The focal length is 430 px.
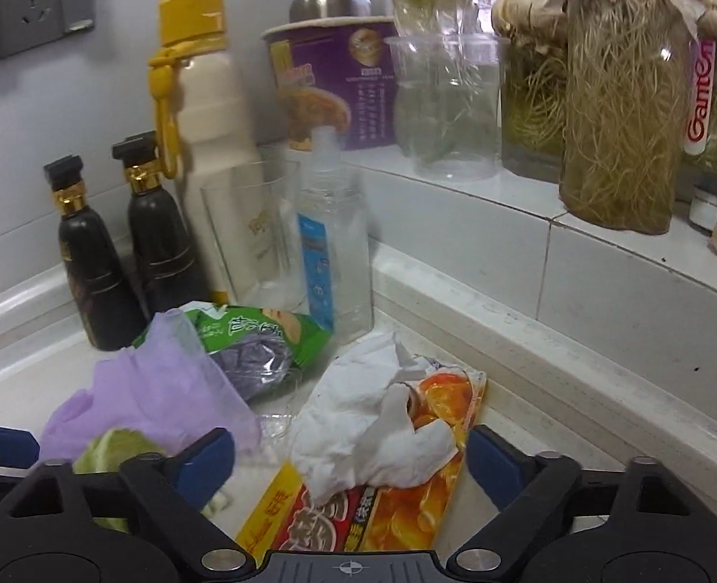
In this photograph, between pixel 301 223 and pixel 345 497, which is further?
pixel 301 223

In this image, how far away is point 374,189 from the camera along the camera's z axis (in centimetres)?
27.2

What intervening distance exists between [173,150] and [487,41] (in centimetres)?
21.9

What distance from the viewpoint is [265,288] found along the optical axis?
1.101 ft

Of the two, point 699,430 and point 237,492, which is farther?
point 237,492

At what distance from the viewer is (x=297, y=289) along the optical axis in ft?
1.025

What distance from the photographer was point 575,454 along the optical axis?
0.185 meters

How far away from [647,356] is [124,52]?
0.408m

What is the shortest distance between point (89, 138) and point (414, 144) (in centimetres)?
25.9

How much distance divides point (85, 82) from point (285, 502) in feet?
1.121

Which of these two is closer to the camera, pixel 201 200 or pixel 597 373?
pixel 597 373

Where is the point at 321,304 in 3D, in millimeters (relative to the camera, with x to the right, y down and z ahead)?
(-25, 9, 290)

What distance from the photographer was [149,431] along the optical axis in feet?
0.635

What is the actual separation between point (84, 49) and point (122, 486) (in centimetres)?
35.0

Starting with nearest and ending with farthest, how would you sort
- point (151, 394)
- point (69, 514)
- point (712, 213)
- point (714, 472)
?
point (69, 514) → point (714, 472) → point (712, 213) → point (151, 394)

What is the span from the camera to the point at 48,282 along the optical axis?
1.005 feet

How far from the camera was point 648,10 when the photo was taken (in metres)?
0.117

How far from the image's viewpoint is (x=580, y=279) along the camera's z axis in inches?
6.92

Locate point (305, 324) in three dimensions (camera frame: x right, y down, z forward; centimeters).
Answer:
(-3.2, 2.0, 26.4)

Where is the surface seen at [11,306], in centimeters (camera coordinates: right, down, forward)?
(-29.4, 0.5, 28.6)

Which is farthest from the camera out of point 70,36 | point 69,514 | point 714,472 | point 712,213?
point 70,36

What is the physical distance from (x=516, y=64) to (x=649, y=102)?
0.096 metres

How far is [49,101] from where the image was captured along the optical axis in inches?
10.32
